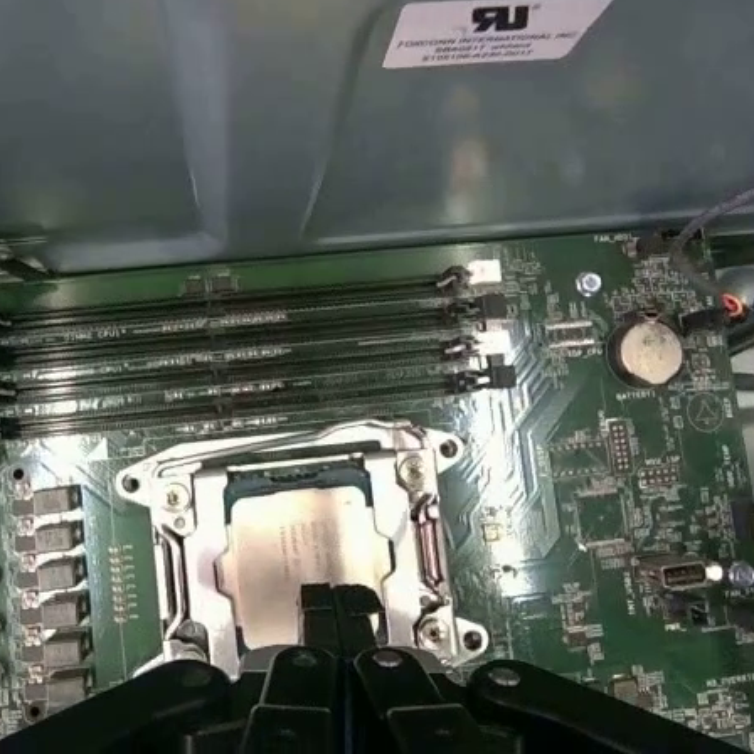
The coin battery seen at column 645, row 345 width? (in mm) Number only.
23
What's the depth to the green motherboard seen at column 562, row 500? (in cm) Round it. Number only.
20
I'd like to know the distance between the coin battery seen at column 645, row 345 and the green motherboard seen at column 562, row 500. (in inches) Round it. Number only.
2
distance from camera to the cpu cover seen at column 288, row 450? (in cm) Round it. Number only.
20
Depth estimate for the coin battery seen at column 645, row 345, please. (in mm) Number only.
203
